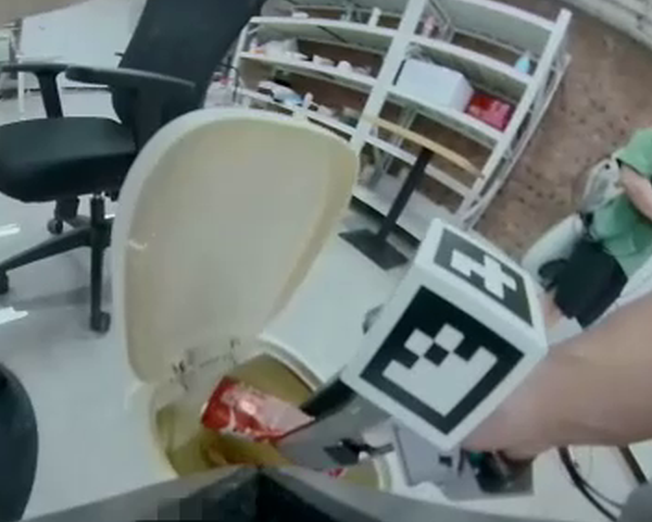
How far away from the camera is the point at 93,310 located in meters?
0.538

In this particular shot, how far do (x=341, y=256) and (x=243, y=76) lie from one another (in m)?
3.211

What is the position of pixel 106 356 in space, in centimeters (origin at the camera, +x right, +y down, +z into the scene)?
(-50.6, 20.5, 48.8)

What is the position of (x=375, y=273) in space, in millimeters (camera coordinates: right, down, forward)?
(262, 61, 1539)

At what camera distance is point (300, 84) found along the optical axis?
3047 mm

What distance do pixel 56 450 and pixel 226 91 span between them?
121.92 inches

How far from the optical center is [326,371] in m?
0.801

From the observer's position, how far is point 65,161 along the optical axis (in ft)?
1.252

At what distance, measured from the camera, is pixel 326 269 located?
1.329m

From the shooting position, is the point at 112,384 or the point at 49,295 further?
the point at 49,295

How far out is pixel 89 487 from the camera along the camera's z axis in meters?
0.258

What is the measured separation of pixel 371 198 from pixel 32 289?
7.399 ft

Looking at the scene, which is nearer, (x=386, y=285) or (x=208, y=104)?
(x=386, y=285)

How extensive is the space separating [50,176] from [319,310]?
35.33 inches

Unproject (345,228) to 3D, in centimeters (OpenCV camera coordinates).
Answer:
(12.8, -21.3, 190.6)

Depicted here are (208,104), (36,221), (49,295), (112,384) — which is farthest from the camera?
(208,104)

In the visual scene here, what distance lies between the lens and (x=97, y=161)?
42.9 centimetres

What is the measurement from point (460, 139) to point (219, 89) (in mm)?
2190

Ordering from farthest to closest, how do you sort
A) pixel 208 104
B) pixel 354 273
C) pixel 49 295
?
pixel 208 104 → pixel 354 273 → pixel 49 295

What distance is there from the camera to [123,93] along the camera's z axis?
674 mm

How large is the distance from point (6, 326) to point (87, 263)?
0.337 meters

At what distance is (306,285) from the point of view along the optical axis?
1129 mm

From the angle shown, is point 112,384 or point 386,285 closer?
point 112,384
